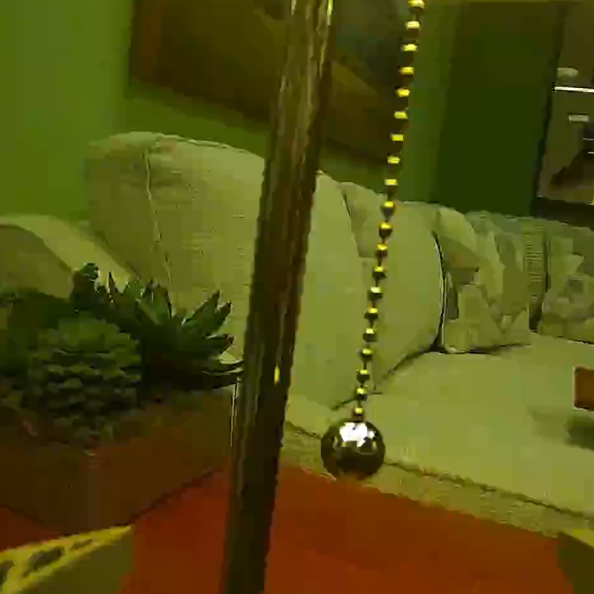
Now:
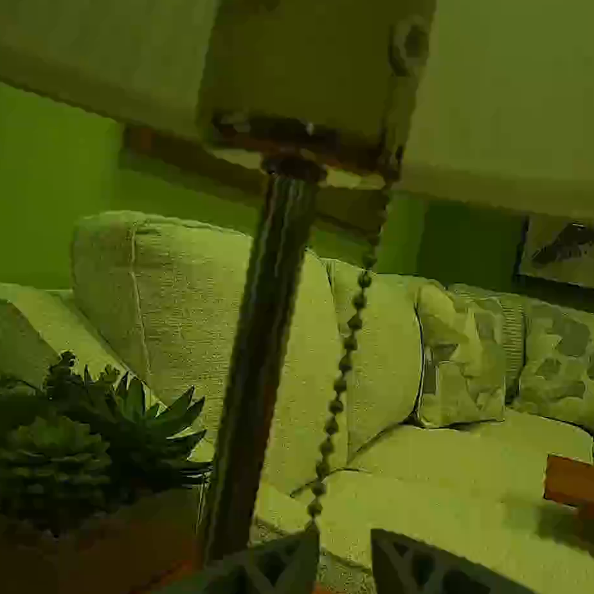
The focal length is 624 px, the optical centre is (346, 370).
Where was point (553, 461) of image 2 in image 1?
[583, 374]
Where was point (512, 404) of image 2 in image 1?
[536, 328]
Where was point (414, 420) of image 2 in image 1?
[439, 346]
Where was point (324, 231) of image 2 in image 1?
[336, 159]
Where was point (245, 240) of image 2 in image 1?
[257, 158]
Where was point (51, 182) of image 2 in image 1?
[60, 113]
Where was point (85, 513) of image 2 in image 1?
[120, 410]
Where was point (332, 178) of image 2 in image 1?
out of view
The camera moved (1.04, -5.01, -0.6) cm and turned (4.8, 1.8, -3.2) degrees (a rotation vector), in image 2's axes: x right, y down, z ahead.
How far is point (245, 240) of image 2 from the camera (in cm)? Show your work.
In image 1: (257, 158)
Lens distortion: small
Without the rotation = (257, 158) rotated by (-4.8, -1.8, 3.2) degrees = (250, 209)
Parallax in y = 209 - 240 = -31 px
Pixels from centre = 209 - 370 = -161 px
Depth = (focal length * move down - pixels from centre * move ahead) / parallax = (624 * (-5.01) - (-161) * (-0.6)) / (-31) = (-3126.24 - 96.6) / (-31) = -3222.84 / (-31) = 104.0 cm
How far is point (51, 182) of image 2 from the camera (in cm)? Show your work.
In image 1: (60, 113)
Lens distortion: too large to triangulate
Depth by eye ~ 95.3 cm
